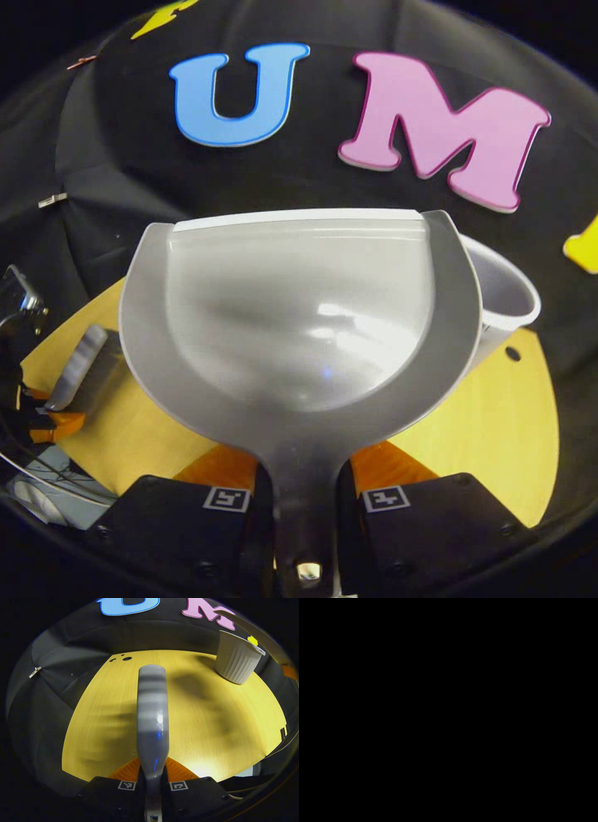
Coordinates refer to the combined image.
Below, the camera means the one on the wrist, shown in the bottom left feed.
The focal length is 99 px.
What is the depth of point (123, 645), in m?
0.436
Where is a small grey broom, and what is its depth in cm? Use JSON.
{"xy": [152, 716], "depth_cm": 10.2}
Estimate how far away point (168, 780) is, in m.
0.073
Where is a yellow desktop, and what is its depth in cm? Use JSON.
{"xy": [104, 722], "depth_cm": 22.7}
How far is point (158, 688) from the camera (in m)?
0.111
